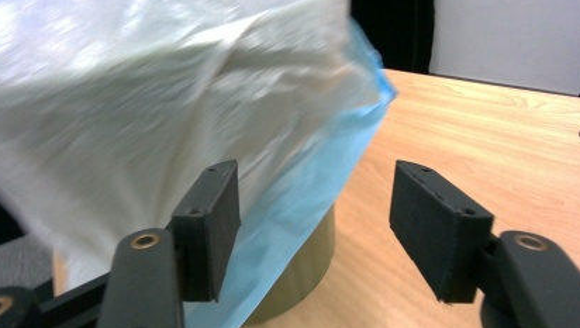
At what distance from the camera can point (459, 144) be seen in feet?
1.164

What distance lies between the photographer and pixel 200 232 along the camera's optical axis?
7.2 centimetres

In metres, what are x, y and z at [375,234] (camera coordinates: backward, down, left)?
(-0.270, 0.062, -0.075)

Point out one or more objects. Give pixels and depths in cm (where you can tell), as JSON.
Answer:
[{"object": "draped liner", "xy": [203, 117]}, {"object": "bin wall", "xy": [309, 272], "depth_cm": 22.8}]

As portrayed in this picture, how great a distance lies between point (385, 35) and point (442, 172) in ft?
4.515

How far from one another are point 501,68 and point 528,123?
154.4 centimetres

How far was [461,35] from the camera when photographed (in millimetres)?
1671

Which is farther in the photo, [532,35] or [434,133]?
[532,35]

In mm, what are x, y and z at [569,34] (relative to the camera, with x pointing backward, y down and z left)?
(-1332, -563, -1214)

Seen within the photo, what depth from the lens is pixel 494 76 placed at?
163.8cm

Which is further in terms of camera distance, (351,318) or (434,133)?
(434,133)

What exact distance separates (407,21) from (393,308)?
1500mm

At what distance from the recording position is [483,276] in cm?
6.9

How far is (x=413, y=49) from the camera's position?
1469 mm

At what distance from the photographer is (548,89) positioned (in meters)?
1.481

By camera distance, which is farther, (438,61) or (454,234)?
(438,61)

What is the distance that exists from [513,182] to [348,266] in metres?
0.183

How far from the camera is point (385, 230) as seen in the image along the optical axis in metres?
0.272
